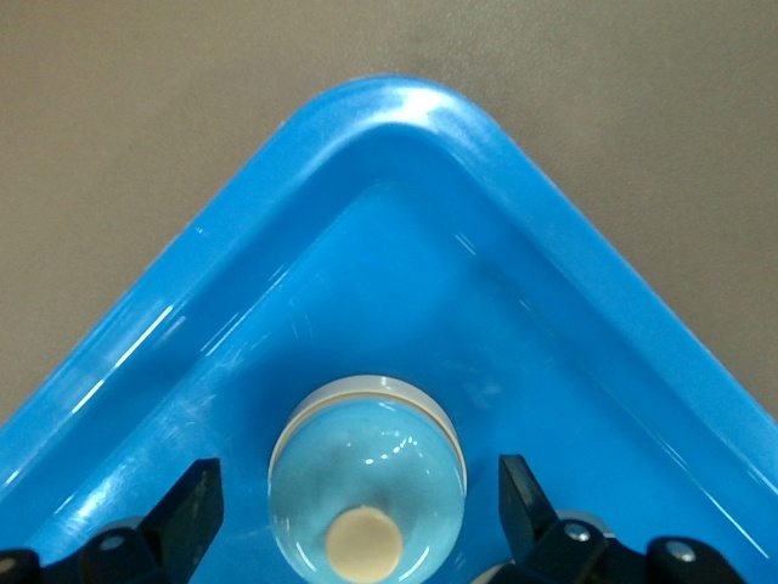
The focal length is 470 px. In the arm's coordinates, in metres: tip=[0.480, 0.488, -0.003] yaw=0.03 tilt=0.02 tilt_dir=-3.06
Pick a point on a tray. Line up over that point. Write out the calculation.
Tray: pixel (401, 114)
Where the gripper would land: (361, 465)
Offset right in the picture ≈ 0.015 m
Offset up in the picture ≈ 0.109 m
Picture right, in the arm's axes = (cos(yaw), sin(yaw)) = (cos(0.03), sin(0.03)) = (1.000, 0.030)
Picture up, in the arm's axes = (-sin(yaw), cos(yaw)) = (-0.030, 1.000)
Move = offset right × picture right + offset up × picture up = 0.015 × (1.000, 0.030) + 0.109 × (-0.030, 1.000) = (0.012, 0.109) m
New position = tip + move = (0.480, 0.488) + (0.012, 0.109) = (0.492, 0.597) m
Length of the move = √(0.012² + 0.109²) = 0.110 m
Lined up to begin with (within 0.02 m)? 0.110 ≥ 0.02, so no
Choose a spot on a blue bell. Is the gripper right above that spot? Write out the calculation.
Blue bell: pixel (366, 492)
Where the gripper would land: (361, 465)
Offset right in the picture ≈ 0.004 m
Offset up in the picture ≈ 0.015 m (measured parallel to the ground, though from here the point appears below the landing spot)
Picture right, in the arm's axes = (cos(yaw), sin(yaw)) = (cos(0.03), sin(0.03)) = (1.000, 0.030)
Picture up, in the arm's axes = (-sin(yaw), cos(yaw)) = (-0.030, 1.000)
Move = offset right × picture right + offset up × picture up = 0.004 × (1.000, 0.030) + 0.015 × (-0.030, 1.000) = (0.004, 0.015) m
New position = tip + move = (0.480, 0.488) + (0.004, 0.015) = (0.484, 0.503) m
Length of the move = √(0.004² + 0.015²) = 0.016 m
Lined up (within 0.02 m)? 0.016 < 0.02, so yes
